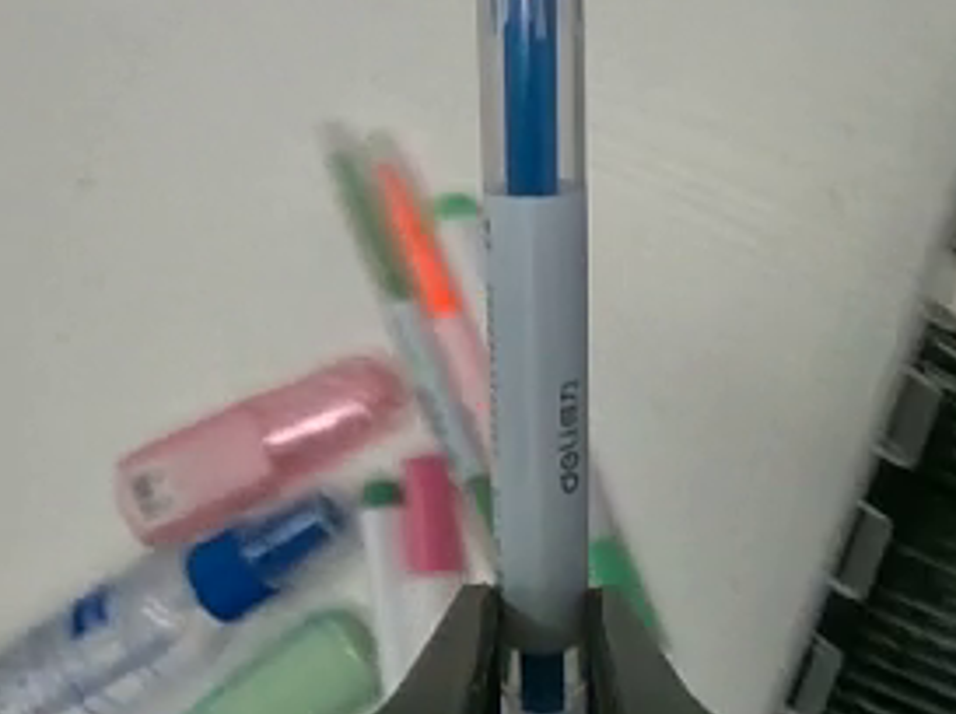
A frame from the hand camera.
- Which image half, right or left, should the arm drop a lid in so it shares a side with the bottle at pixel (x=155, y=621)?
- left
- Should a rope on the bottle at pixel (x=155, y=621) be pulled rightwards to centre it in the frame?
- yes
